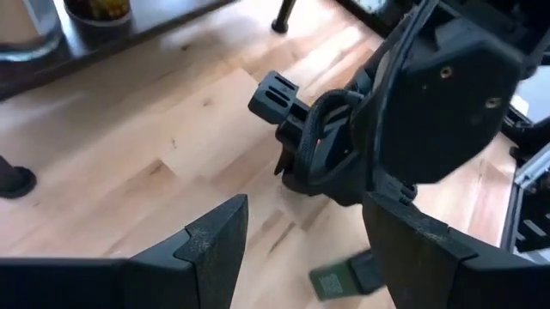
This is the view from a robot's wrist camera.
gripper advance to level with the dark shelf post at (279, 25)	0.426 metres.
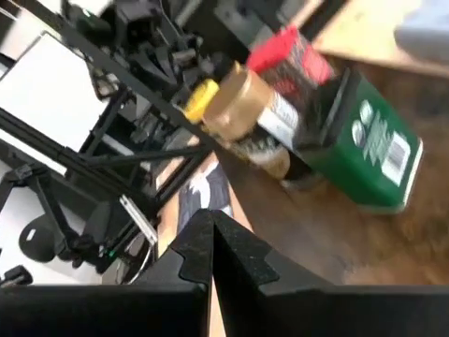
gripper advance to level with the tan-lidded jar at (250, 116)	0.107 metres.
